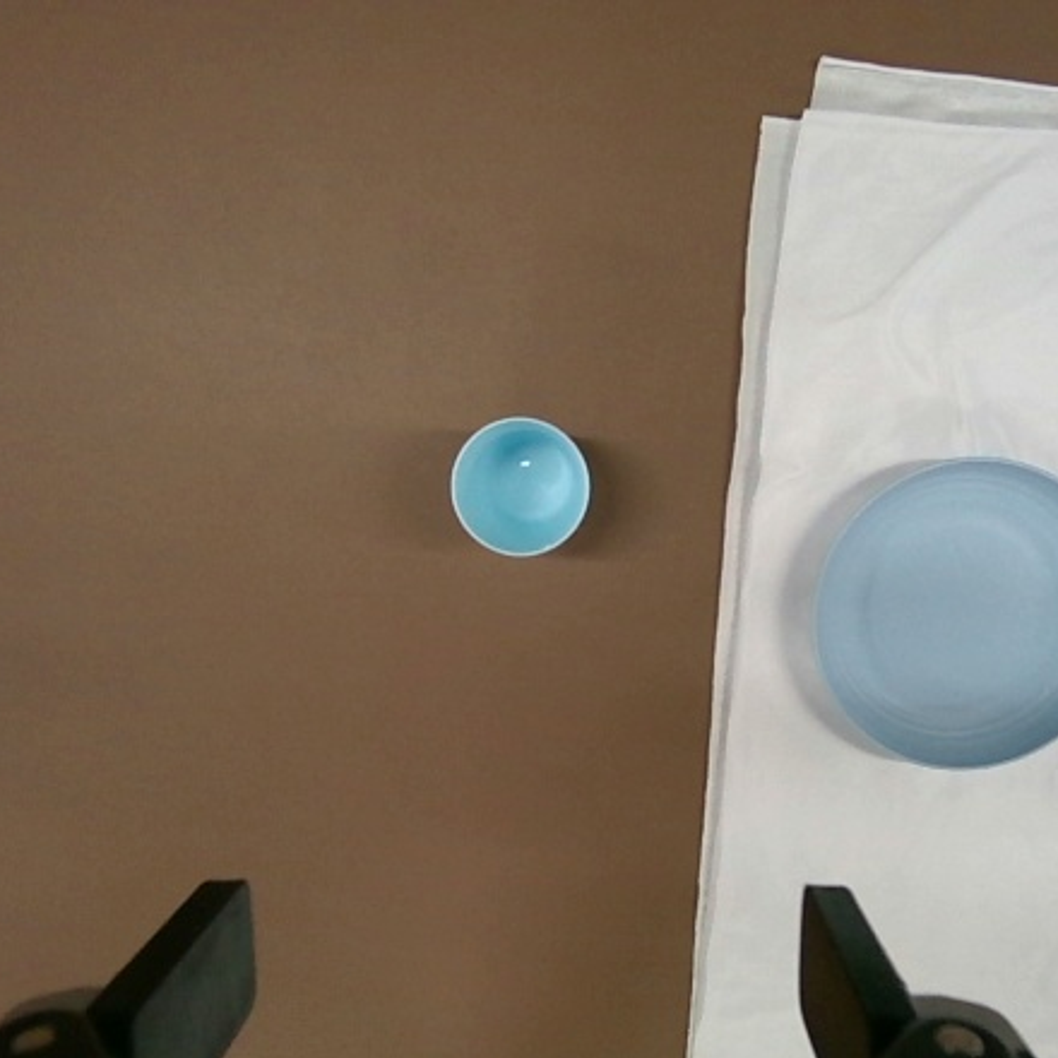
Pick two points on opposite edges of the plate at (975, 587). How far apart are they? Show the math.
Physical size ≈ 19.5 cm
Opposite edges: (971, 460), (971, 765)
Apparent size = 765 - 460 = 305 px
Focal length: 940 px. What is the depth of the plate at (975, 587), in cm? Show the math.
Depth = focal length × physical size / apparent size = 940 × 19.5 / 305 = 60.1 cm
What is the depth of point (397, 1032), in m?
0.646
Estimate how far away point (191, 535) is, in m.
0.599
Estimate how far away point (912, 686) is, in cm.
59.7
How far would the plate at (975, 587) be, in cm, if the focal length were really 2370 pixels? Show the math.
Depth = focal length × physical size / apparent size = 2370 × 19.5 / 305 = 151.5 cm
